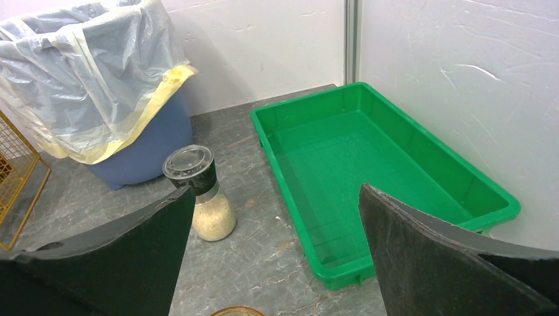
[request] In the camera view, which side of the jar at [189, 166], right or left, faces toward the gripper?
[reply] right
[request] To centre the jar, which direction would be productive to pan, right or left?
[reply] left
